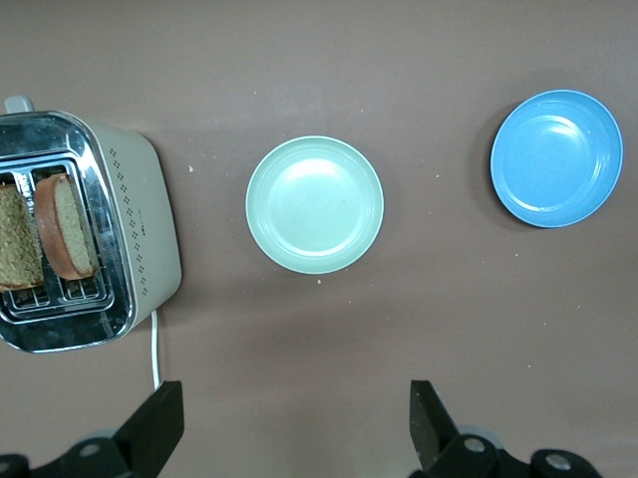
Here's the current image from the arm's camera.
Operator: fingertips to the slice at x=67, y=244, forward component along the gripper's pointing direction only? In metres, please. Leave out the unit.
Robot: 0.199
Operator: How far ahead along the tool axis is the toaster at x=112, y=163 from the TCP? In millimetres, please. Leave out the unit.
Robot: 255
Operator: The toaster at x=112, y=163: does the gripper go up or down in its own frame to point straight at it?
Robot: up
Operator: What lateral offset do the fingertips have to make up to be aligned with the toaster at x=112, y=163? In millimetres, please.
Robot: left: 214
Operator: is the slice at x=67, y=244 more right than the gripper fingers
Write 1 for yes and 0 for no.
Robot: 0
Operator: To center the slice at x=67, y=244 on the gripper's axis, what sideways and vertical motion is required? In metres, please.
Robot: left: 0.229 and up: 0.044
